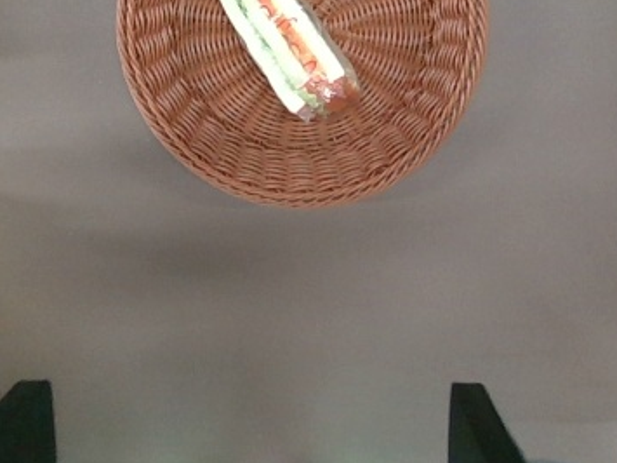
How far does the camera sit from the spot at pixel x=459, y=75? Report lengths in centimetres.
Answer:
53.7 centimeters
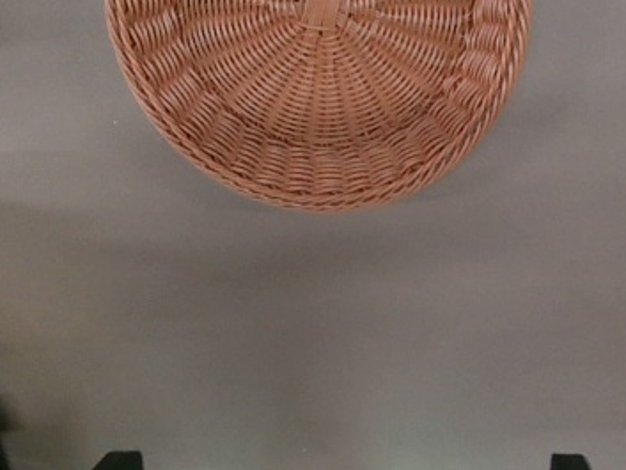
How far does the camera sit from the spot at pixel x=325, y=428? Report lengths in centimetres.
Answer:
68.0 centimeters
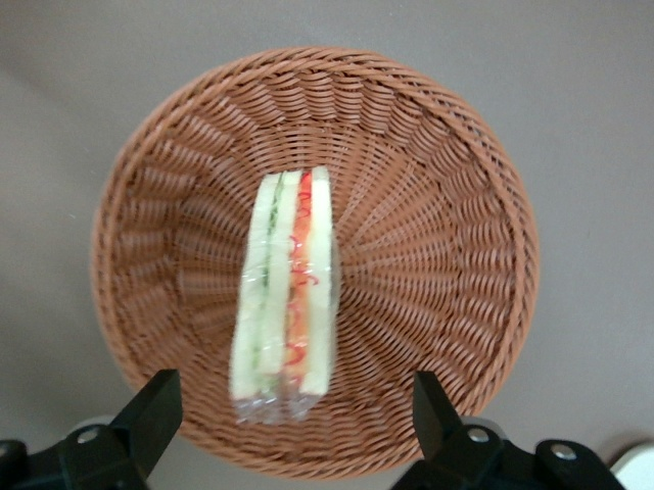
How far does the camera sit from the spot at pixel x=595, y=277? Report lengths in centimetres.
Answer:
31.5 centimeters
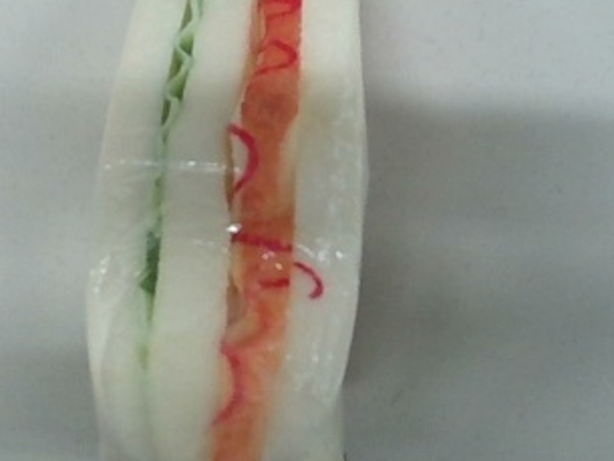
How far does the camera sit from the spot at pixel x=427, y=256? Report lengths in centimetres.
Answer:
22.4 centimeters
